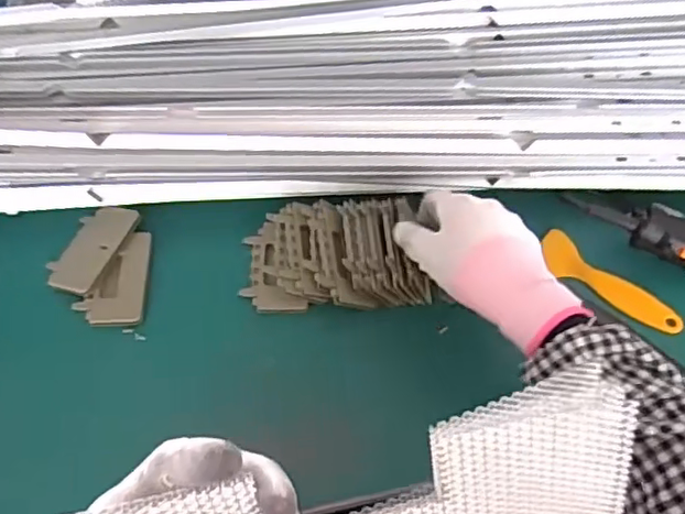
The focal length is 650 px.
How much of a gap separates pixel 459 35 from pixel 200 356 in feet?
1.171

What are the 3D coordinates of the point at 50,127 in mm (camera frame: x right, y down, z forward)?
(-231, -103, 514)

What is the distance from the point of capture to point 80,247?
0.552 meters

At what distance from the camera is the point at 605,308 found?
53.7 centimetres

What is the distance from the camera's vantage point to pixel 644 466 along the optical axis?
369mm

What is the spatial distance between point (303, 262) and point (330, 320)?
0.173 ft

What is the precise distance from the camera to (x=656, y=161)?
0.543m

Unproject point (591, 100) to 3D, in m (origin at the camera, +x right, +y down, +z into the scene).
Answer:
(0.214, -0.134, 0.559)

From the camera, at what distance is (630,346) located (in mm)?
387

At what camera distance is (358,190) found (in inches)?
22.09

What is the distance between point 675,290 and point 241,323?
1.195 feet

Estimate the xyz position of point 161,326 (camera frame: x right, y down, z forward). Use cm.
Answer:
(-14.6, 5.6, 52.4)

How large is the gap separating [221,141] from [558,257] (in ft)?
0.999

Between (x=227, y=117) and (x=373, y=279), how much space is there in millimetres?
185

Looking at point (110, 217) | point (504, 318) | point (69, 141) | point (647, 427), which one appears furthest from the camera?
point (110, 217)

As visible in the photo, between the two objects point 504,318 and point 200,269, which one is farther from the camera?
point 200,269

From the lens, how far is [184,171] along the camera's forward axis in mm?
541

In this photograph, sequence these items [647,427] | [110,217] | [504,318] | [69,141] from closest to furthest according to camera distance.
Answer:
1. [647,427]
2. [504,318]
3. [69,141]
4. [110,217]

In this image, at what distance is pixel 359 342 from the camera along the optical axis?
1.727 feet

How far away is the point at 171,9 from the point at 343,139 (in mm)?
187

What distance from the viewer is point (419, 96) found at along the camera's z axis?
559mm

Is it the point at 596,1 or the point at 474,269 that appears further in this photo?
the point at 596,1
